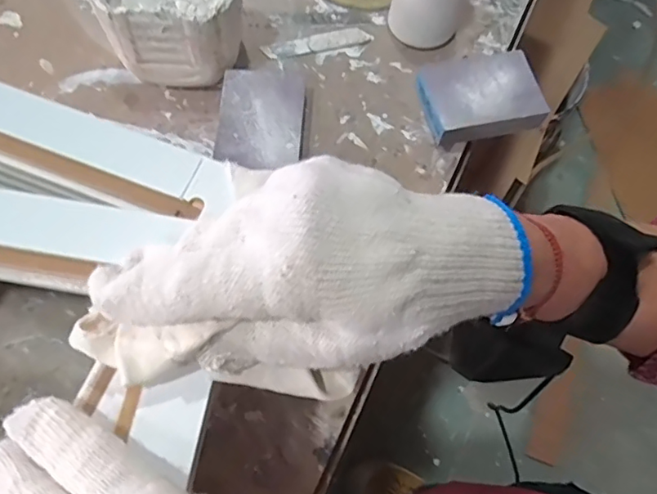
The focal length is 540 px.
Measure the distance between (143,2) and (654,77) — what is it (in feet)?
5.000

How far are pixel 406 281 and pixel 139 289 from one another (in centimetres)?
9.4

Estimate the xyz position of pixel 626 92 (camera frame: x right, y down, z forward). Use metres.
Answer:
(0.828, -0.430, 1.505)

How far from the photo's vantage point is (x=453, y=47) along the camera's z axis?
51.2cm

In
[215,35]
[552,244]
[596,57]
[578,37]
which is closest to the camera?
[552,244]

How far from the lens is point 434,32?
50.7 cm

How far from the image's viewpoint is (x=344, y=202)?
19.4 centimetres

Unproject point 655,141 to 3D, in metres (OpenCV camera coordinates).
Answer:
(0.905, -0.290, 1.498)

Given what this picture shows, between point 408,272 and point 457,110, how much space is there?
0.302m

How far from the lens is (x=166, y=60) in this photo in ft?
1.486

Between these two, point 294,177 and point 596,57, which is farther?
point 596,57

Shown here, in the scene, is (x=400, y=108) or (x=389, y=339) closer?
(x=389, y=339)

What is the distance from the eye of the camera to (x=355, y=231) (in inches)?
7.45

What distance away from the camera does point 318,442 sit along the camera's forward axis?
376 millimetres

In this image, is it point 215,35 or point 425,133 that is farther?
point 425,133

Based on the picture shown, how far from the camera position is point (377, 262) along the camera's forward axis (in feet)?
0.613

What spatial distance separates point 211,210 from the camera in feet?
0.877

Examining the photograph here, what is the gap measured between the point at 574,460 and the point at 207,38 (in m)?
1.070

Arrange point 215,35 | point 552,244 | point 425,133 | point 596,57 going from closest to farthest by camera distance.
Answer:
point 552,244
point 215,35
point 425,133
point 596,57

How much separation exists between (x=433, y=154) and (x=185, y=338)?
328mm

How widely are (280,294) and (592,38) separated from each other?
1122 mm

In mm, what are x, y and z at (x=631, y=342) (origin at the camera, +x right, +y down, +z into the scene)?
(151, 47, 270)

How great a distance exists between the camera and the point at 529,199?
4.341 ft
